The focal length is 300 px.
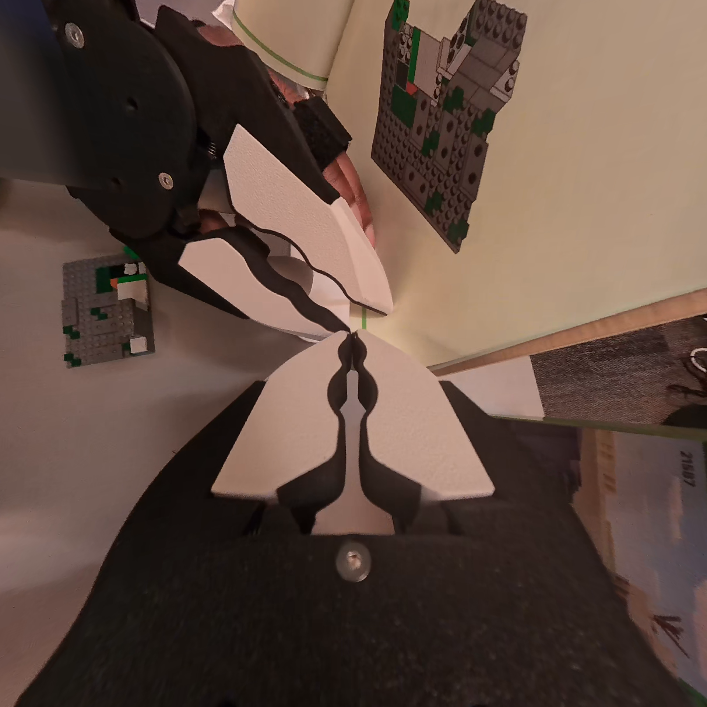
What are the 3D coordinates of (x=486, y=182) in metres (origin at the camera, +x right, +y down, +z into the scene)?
(0.046, -0.060, 0.103)

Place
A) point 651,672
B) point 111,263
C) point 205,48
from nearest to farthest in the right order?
point 651,672
point 205,48
point 111,263

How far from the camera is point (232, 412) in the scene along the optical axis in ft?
0.277

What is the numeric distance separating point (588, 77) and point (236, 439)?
12.7 centimetres

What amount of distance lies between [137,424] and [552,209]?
40.5cm

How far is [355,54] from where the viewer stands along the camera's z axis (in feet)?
0.517

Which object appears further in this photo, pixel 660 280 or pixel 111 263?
pixel 111 263

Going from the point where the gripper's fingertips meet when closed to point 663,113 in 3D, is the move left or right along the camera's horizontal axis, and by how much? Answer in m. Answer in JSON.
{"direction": "right", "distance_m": 0.066}

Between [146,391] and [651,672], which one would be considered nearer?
[651,672]

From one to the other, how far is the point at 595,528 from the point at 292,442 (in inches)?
6.56

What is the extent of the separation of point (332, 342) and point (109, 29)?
120 millimetres

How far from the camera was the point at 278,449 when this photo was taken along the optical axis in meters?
0.074

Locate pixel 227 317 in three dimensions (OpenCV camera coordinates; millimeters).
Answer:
(-150, -42, 352)

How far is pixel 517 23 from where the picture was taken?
0.087 metres

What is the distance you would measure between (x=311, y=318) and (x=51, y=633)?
0.436m

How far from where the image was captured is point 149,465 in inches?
12.76

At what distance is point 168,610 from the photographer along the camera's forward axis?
0.044 metres

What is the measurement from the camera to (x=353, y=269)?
128mm

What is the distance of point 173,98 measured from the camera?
0.100 metres

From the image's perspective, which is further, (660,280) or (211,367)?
(211,367)

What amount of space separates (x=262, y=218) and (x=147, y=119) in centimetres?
4.8

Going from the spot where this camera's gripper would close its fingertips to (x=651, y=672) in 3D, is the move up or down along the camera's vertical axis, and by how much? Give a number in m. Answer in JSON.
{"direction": "down", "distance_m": 0.053}

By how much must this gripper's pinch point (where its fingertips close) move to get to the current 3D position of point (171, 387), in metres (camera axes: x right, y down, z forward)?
(-0.208, 0.047, 0.194)

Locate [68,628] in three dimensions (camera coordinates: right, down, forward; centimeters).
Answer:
(-28.6, 27.6, 29.8)

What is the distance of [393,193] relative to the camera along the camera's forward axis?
0.147 metres

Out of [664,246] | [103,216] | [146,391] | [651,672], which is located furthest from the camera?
[146,391]

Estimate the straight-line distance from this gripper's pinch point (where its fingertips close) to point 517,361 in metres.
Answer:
0.280
